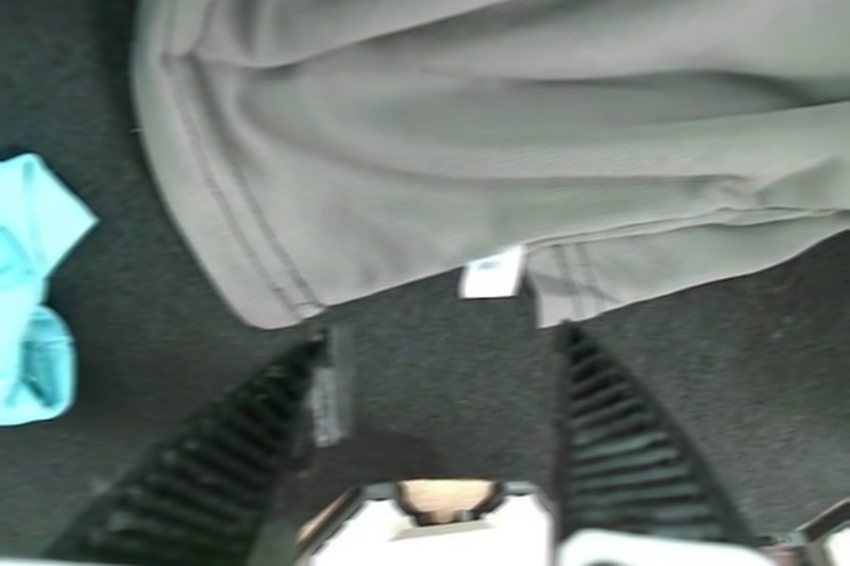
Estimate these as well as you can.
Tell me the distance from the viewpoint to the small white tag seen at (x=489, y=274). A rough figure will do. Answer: 0.19 m
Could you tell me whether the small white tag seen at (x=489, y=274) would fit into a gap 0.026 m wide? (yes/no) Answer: yes
